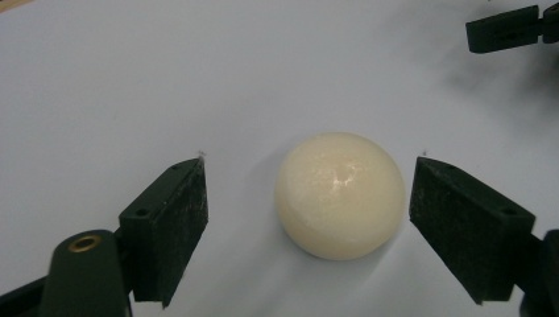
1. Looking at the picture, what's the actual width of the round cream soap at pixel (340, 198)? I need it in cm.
6.6
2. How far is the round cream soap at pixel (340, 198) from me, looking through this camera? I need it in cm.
13.8
